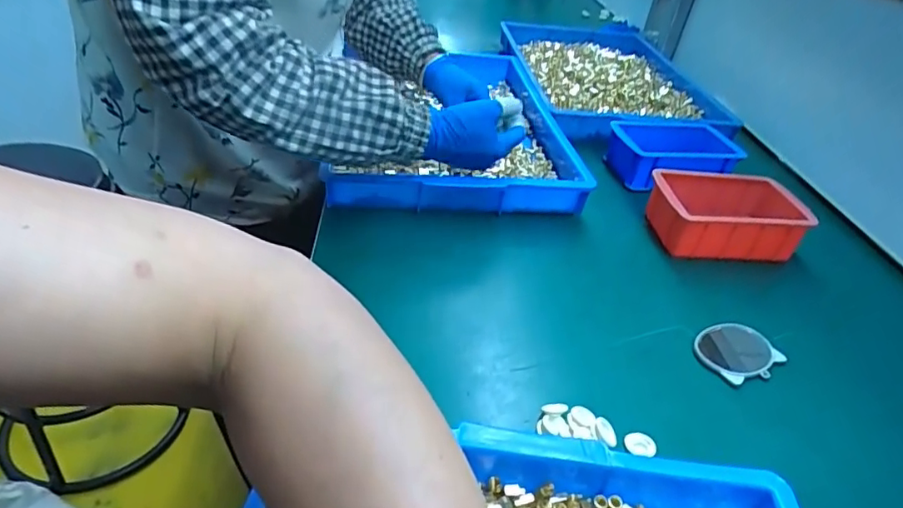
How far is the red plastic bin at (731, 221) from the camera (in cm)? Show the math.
Edge pixels: (645, 211), (817, 223)
True size ≈ 18.5 cm
Size in the image = √((817 - 645)² + (223 - 211)²) = 172 px
Focal length ≈ 550 px
Distance from the camera = focal length · true size / size in the image = 550 · 18.5 / 172 = 59.2 cm
